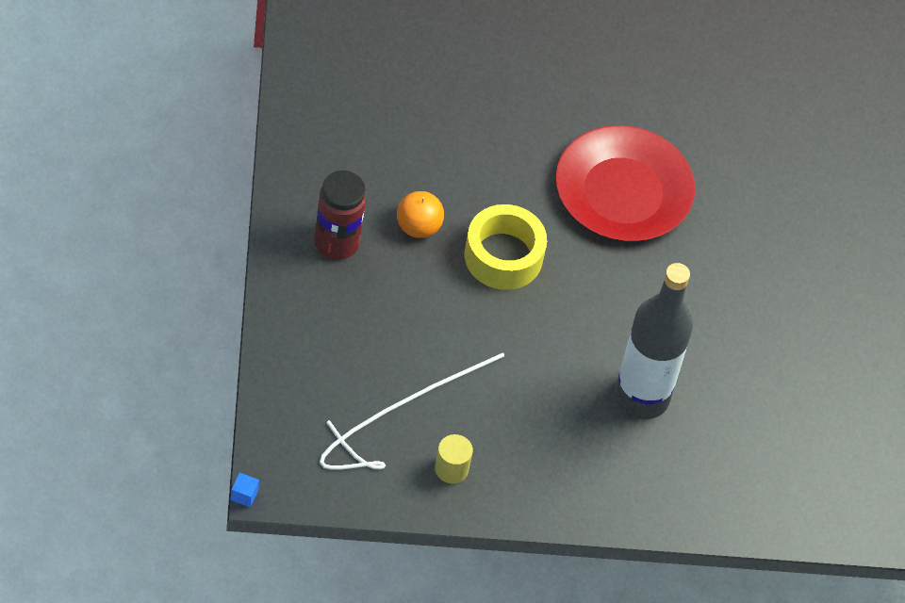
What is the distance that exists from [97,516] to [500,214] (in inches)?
34.38

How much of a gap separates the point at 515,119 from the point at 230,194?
0.790 m

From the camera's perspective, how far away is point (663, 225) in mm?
4487

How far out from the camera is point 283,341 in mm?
4343

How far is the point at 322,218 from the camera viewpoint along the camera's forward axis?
435.2cm

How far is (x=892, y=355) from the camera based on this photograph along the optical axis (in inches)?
174.42

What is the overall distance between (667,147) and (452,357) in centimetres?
46.4

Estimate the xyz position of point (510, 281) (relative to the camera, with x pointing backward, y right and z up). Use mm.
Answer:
(-4406, 79, 27)

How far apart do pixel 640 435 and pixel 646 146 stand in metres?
0.464

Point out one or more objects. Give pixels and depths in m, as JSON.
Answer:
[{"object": "cylinder", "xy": [453, 459], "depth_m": 4.213}, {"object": "jar", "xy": [339, 215], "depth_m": 4.325}]

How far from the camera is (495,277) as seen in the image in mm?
4401

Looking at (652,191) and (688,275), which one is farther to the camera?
(652,191)

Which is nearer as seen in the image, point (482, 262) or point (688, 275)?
point (688, 275)

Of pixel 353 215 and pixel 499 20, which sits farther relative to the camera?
pixel 499 20

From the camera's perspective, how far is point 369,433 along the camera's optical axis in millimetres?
4280

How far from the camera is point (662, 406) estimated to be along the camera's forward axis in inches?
170.09

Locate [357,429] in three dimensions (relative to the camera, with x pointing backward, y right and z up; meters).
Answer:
(-4.277, -0.125, -0.168)

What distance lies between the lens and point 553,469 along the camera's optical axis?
14.039ft
